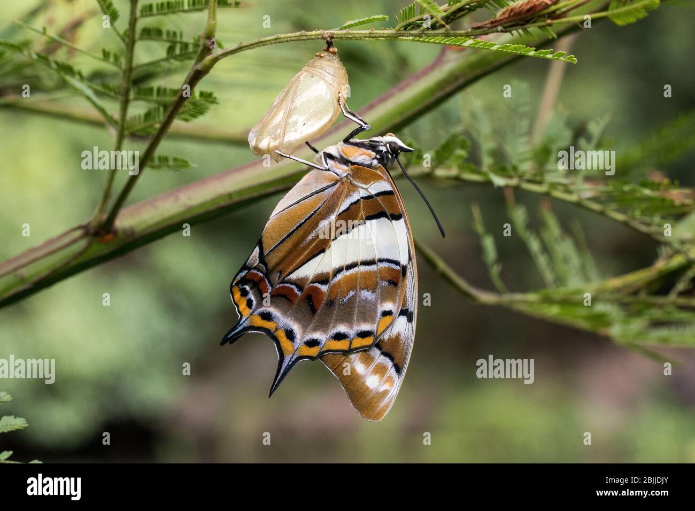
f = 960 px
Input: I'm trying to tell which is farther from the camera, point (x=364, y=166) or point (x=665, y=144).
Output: point (x=665, y=144)
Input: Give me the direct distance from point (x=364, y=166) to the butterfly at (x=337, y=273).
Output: about 0.8 in
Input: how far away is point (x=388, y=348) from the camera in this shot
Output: about 6.6 in
